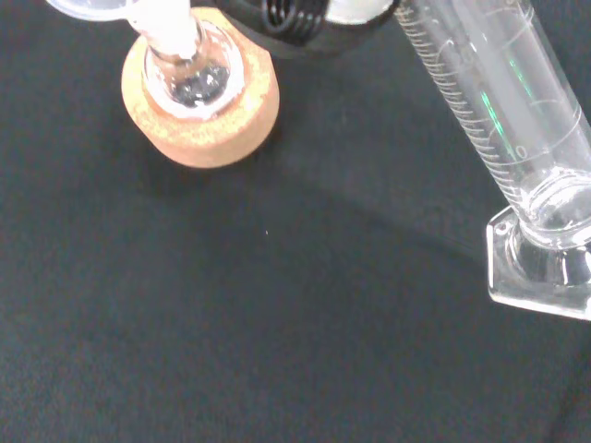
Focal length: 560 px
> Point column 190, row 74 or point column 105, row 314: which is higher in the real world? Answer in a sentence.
It's point column 190, row 74.
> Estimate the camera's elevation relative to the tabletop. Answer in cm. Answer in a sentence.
The camera is at 28.5cm.
